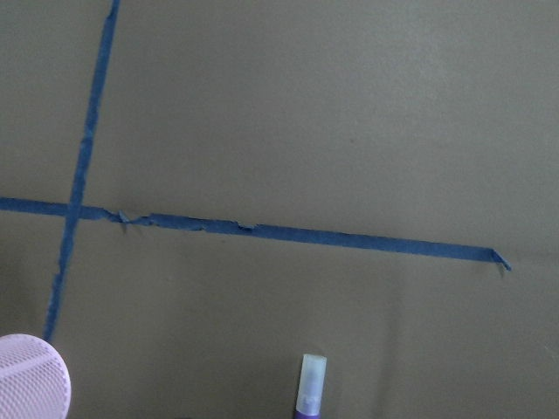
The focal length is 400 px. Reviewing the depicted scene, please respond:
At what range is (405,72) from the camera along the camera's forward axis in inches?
12.16

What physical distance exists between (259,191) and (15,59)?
23.1 centimetres

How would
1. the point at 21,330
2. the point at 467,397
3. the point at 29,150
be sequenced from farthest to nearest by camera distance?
1. the point at 29,150
2. the point at 21,330
3. the point at 467,397

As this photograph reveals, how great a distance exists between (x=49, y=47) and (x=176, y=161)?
14.8cm

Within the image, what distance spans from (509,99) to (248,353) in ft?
0.874

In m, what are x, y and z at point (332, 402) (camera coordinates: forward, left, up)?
(0.273, -0.035, -0.132)

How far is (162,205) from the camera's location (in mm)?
302

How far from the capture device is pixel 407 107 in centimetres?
30.4

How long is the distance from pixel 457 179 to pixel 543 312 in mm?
108

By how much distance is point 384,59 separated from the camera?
1.022 feet

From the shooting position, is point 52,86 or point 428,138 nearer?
point 428,138

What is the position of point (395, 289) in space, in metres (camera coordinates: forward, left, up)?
(0.283, -0.080, -0.057)

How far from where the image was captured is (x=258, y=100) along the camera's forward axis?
312 millimetres

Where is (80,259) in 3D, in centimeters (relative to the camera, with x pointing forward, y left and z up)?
(29.9, 14.8, -3.8)

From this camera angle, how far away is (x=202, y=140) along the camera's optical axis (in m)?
0.309

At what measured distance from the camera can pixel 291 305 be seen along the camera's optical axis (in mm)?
285

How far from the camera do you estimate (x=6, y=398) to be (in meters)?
0.226

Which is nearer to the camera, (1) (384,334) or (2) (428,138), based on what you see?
(1) (384,334)

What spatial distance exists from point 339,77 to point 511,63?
0.428 feet

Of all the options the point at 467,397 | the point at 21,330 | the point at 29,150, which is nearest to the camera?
the point at 467,397

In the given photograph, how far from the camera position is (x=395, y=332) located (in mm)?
279

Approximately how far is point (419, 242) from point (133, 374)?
223 millimetres

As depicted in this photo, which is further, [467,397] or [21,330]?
[21,330]
